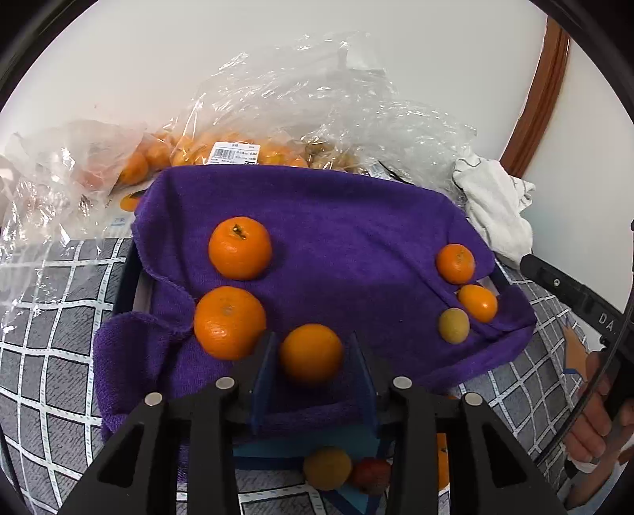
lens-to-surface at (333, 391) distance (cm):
12.7
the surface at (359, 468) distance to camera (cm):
9.3
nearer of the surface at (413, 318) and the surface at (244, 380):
surface at (244, 380)
